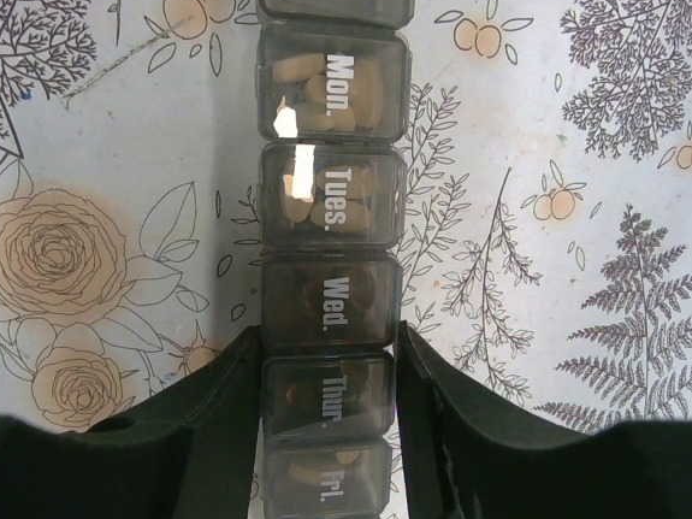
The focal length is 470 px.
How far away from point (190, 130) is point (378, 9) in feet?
0.20

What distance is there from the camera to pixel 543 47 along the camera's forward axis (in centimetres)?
15.6

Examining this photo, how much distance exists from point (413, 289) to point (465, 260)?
0.81 inches

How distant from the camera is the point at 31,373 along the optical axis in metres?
0.14

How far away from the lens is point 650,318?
18.7 cm

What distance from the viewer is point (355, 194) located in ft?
0.41

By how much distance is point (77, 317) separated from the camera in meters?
0.14

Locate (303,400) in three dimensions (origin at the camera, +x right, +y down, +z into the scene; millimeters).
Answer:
(-12, 40, 133)

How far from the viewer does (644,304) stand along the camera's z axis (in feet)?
0.61

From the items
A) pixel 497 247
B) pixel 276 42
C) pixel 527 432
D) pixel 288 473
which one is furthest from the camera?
pixel 497 247

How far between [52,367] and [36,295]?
2.3 centimetres

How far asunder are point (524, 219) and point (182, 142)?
0.12 m

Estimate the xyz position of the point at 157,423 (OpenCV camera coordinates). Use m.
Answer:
(-0.030, 0.026, 0.073)

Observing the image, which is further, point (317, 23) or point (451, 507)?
point (317, 23)

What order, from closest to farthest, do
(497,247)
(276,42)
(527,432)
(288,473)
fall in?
(527,432), (276,42), (288,473), (497,247)

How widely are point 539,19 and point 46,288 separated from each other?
0.566 ft

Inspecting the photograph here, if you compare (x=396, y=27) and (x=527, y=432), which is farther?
(x=396, y=27)

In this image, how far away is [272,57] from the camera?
11.6cm

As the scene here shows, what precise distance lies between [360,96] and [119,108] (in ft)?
0.22

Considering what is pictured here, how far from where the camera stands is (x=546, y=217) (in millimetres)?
167

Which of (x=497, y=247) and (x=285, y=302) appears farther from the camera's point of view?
(x=497, y=247)

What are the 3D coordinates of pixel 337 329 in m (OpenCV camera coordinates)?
(-0.002, 0.019, 0.131)

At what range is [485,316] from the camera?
0.17 m
